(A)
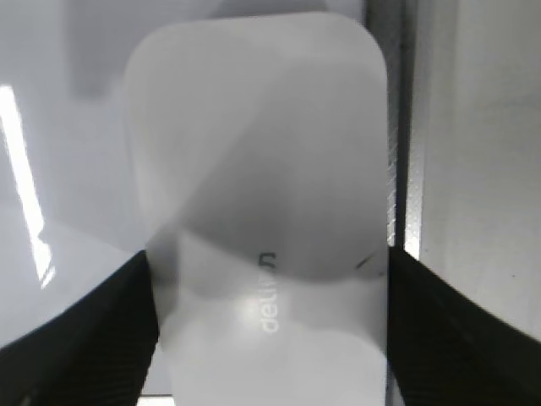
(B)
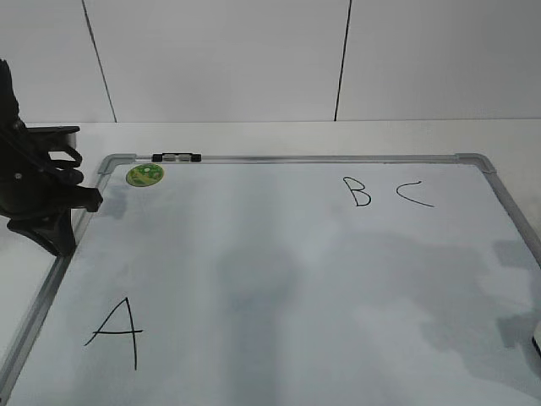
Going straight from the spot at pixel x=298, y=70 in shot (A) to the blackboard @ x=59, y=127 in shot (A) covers 0.079 m.
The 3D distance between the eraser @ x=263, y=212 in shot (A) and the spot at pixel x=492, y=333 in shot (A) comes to 0.052 m.
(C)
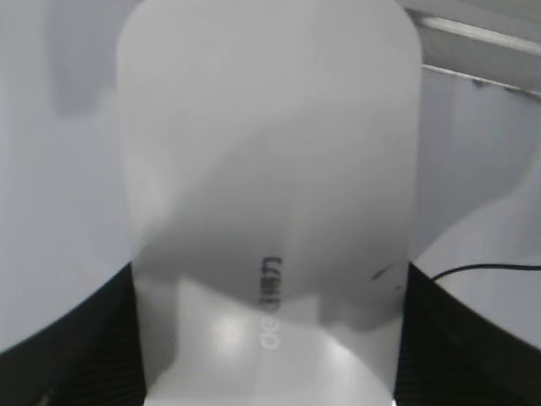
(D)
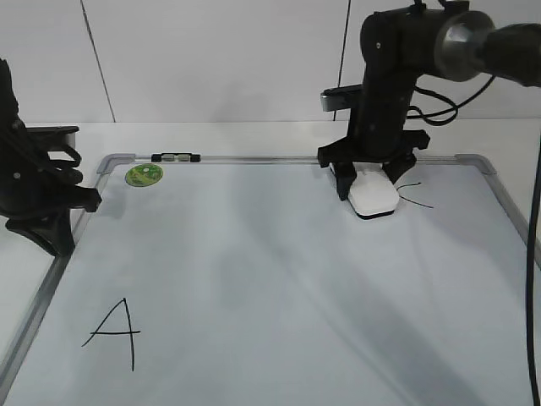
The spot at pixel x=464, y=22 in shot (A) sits 0.121 m from the camera.
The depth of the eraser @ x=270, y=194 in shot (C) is 0.083 m.
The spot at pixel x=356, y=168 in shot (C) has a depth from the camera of 0.081 m.
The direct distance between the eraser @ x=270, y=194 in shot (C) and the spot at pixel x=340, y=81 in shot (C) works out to 0.025 m.
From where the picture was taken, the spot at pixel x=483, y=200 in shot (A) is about 0.138 m away.
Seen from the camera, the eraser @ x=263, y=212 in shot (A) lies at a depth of 0.099 m.
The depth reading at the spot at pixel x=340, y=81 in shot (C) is 0.077 m.
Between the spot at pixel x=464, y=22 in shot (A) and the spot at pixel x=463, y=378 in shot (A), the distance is 0.096 m.
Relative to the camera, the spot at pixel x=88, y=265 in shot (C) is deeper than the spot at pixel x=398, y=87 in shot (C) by 0.040 m.
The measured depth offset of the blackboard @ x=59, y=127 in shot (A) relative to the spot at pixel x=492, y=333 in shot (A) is 0.053 m.
